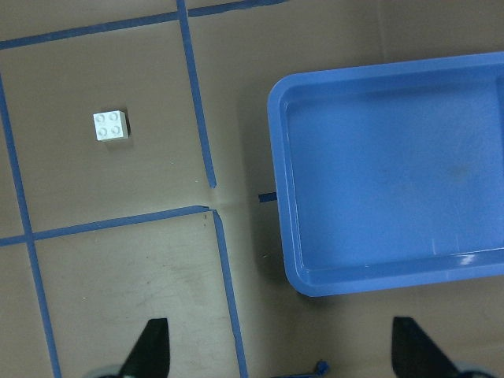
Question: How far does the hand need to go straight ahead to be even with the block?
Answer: The block is 11 inches ahead.

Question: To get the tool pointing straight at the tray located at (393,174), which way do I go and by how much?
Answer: 6 inches right and 2 inches up, roughly.

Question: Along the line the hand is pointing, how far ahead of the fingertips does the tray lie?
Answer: 12 inches in the pointing direction.

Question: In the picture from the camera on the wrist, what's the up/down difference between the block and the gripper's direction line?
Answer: Approximately 4 inches up.

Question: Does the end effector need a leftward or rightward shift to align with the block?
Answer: Left!

